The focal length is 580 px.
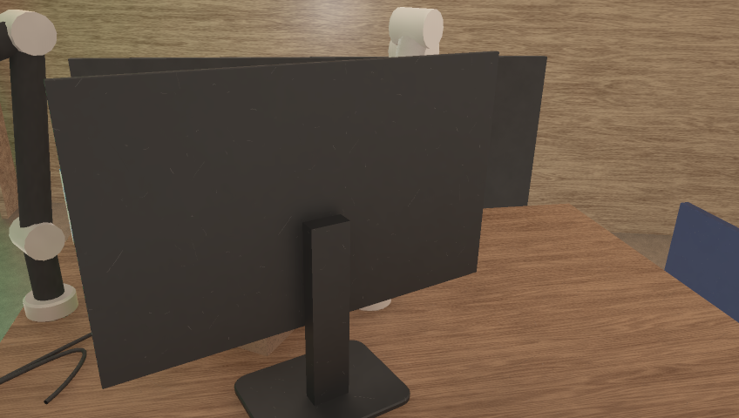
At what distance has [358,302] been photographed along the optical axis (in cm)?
81.9

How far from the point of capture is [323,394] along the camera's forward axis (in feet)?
2.64

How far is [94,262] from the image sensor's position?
1.975 feet

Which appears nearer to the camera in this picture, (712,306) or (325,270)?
(325,270)

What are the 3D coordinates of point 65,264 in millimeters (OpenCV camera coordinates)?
(-629, 115, 1193)

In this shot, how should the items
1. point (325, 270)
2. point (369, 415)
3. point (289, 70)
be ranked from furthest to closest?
point (369, 415)
point (325, 270)
point (289, 70)

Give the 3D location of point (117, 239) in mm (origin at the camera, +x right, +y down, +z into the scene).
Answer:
(-265, 32, 606)

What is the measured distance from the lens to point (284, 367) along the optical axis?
2.893 feet

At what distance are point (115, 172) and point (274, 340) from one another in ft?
1.45

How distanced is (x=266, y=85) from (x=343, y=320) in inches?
13.01

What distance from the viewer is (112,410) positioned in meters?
0.80

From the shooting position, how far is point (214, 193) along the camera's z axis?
0.65m

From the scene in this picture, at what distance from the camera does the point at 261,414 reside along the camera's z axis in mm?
787

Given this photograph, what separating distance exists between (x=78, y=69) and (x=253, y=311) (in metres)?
1.03

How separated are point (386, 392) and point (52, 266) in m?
0.61

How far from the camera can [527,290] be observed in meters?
1.14

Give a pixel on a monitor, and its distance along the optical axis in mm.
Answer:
[271,212], 695 mm
